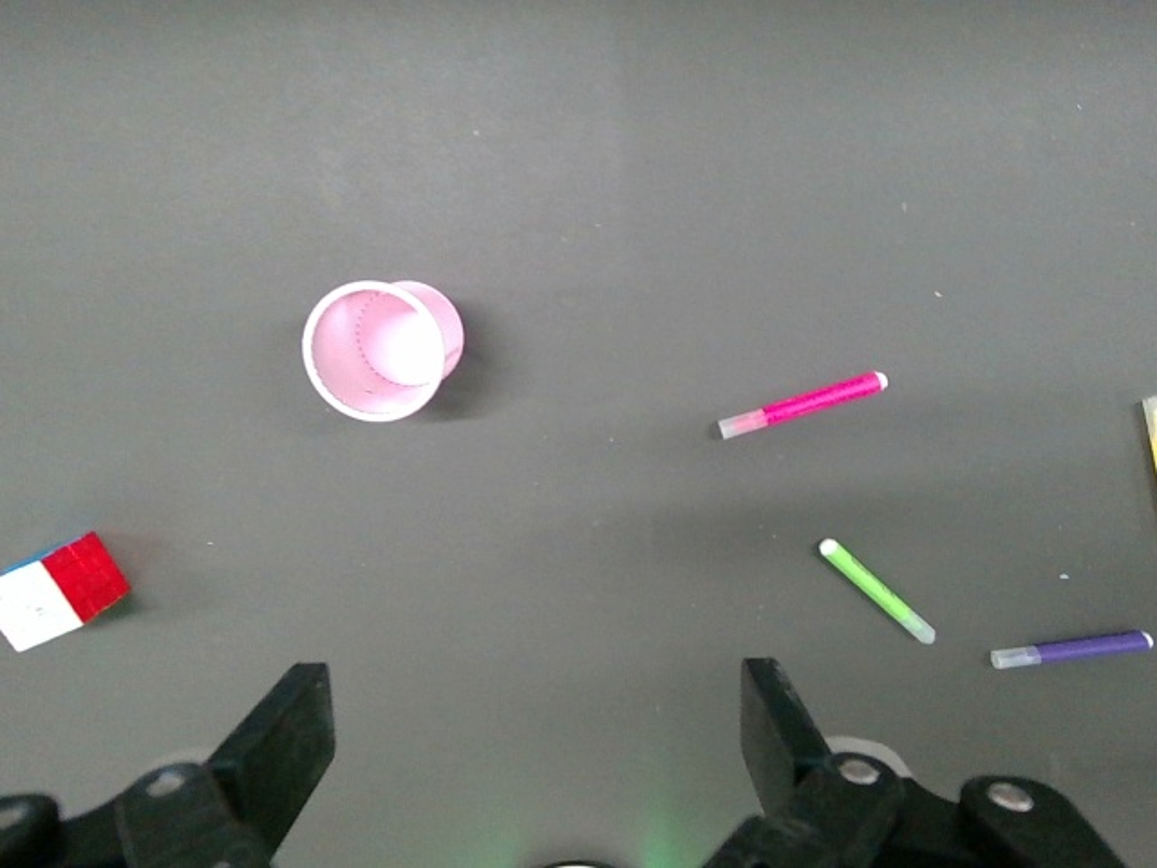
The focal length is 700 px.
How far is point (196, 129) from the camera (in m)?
0.500
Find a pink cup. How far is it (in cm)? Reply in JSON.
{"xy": [380, 342], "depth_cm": 53.5}
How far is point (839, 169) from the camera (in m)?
0.506
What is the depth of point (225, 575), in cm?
59.2
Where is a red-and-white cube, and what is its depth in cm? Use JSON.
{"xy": [55, 592], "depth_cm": 52.7}
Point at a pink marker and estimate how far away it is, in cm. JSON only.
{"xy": [874, 380], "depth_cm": 54.0}
